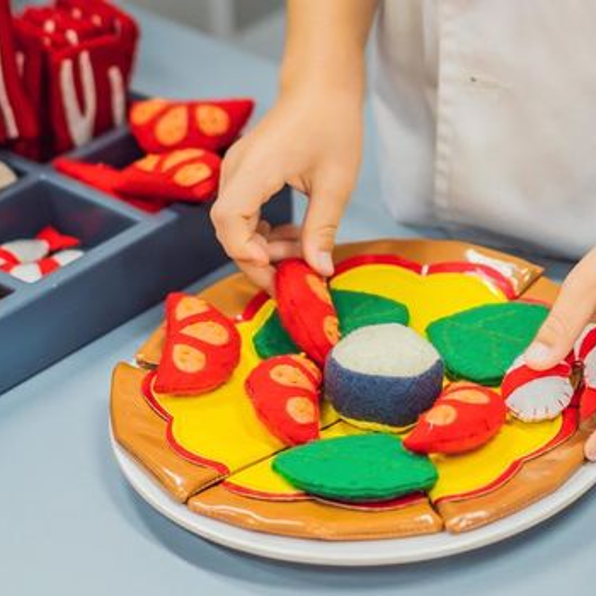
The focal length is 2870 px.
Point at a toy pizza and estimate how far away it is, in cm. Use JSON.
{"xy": [361, 394], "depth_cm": 141.6}
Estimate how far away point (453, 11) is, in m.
1.568
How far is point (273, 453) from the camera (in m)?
1.405
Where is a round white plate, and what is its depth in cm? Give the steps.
Location: (356, 549)
Edge pixels: (126, 481), (578, 498)
Apparent span = √((578 - 126)² + (498 - 481)²) = 452 px
True span ≈ 21.3 cm
Depth = focal length · true span / apparent span = 2870 · 21.3 / 452 = 135.2 cm
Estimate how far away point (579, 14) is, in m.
1.538
